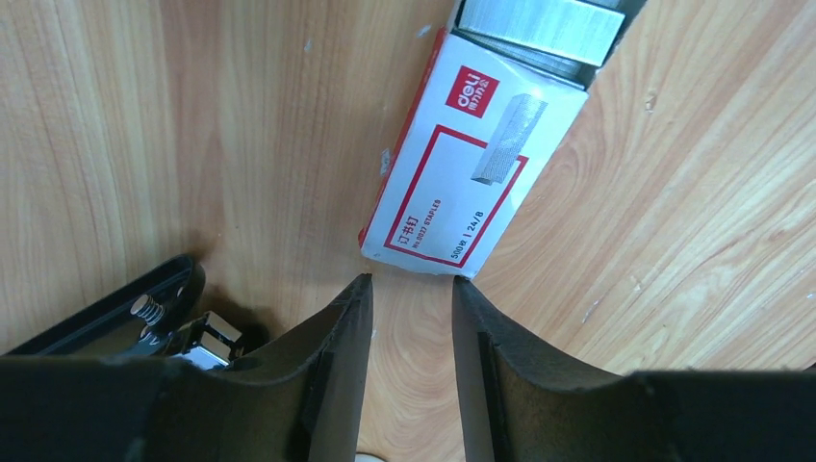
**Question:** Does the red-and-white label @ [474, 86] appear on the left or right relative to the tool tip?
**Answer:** right

